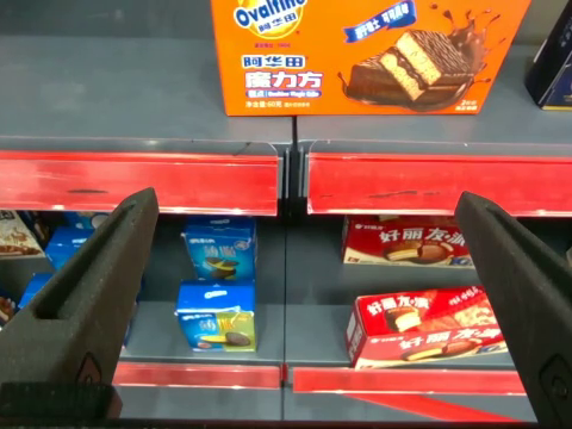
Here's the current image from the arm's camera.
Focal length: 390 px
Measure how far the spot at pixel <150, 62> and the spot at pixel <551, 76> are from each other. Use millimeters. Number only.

291

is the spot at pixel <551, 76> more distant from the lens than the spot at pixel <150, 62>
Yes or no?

no

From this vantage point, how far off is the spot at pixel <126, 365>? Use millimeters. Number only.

528

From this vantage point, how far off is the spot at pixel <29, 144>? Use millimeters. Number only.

251

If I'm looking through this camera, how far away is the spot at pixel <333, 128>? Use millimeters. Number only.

257

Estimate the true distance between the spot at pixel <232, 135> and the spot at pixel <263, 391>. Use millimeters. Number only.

495

